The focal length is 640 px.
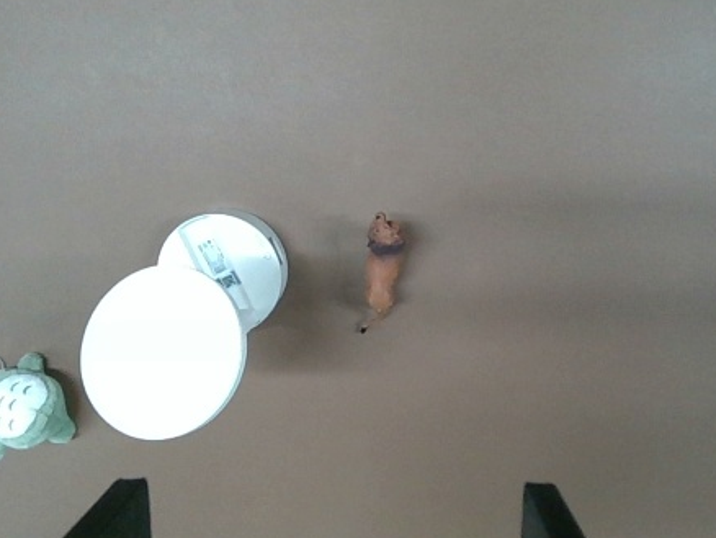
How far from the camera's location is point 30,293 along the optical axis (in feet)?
2.14

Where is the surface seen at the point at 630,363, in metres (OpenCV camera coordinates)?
(0.277, 0.096, 0.632)

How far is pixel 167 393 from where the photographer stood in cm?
41.8

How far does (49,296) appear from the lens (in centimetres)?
65.0

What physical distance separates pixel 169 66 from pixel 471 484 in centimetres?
51.9

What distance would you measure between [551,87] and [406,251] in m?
0.20

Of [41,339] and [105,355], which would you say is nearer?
[105,355]

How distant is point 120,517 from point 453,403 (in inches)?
21.51

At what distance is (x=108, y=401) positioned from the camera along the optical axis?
0.42 metres

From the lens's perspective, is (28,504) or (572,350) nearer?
(572,350)

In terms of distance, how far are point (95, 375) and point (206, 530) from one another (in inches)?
13.89

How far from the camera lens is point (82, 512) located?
707 millimetres

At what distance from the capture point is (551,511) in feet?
0.43

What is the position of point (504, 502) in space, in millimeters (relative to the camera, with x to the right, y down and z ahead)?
(159, 253, 675)

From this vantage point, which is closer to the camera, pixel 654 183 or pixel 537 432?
pixel 654 183

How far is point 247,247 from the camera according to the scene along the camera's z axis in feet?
1.94

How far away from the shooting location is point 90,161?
0.62 meters

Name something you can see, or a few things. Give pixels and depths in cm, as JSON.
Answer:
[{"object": "statue", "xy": [381, 272], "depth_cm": 56.3}]
